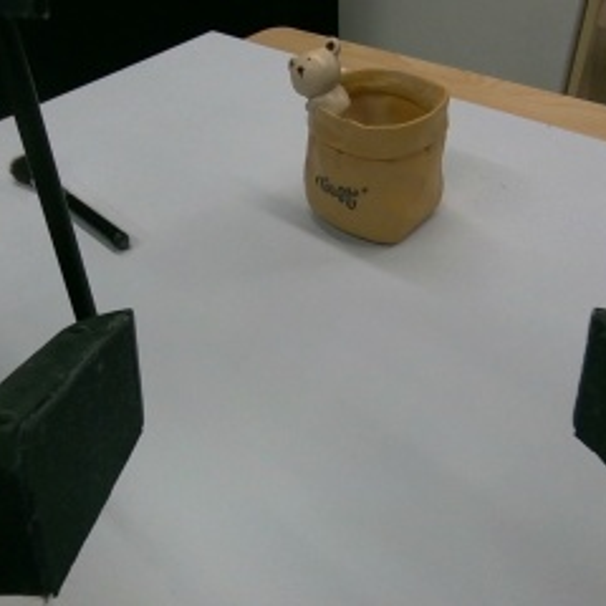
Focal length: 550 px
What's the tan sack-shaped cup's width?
roughly 0.073 m
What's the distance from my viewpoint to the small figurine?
roughly 0.283 m
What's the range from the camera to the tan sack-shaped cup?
roughly 0.283 m
